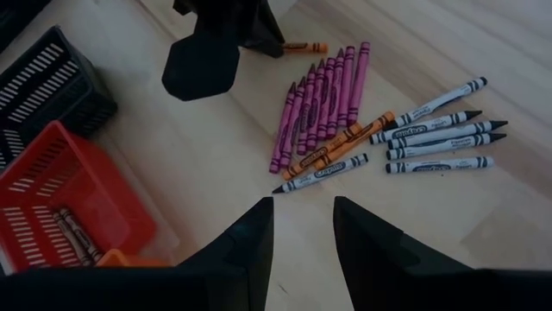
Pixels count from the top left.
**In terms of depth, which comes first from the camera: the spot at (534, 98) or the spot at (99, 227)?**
the spot at (534, 98)

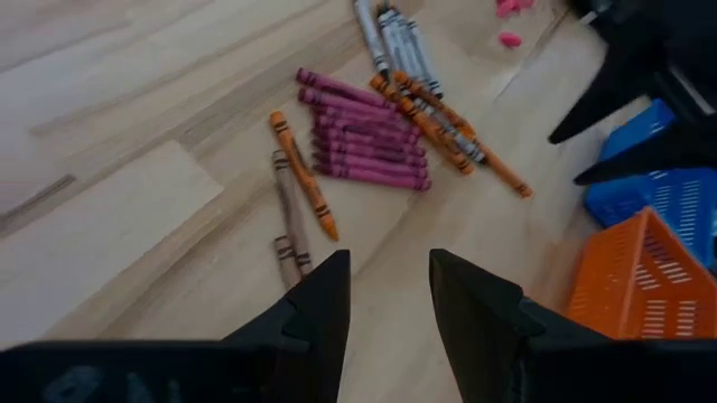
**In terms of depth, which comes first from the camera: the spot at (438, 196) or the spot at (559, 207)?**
the spot at (438, 196)

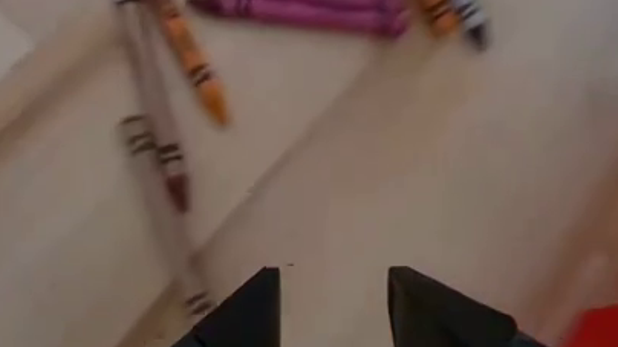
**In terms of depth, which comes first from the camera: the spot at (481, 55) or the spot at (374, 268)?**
the spot at (374, 268)

